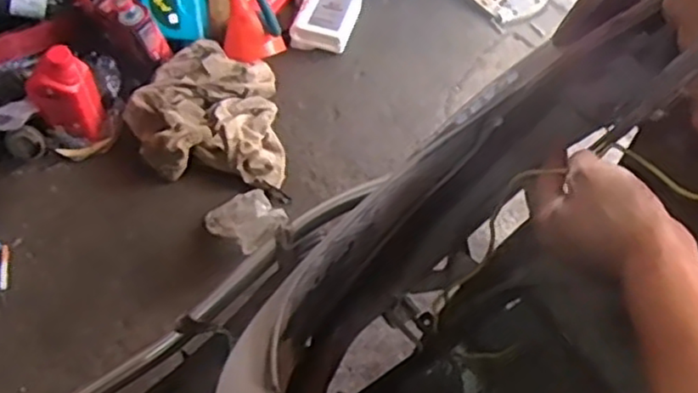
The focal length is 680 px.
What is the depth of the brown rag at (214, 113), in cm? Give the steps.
Edges: (123, 113), (276, 113)
Real size ≈ 29.0 cm
Size in pixels = 276 − 123 = 153 px
Distance = focal length × real size / size in pixels = 680 × 29.0 / 153 = 128.9 cm
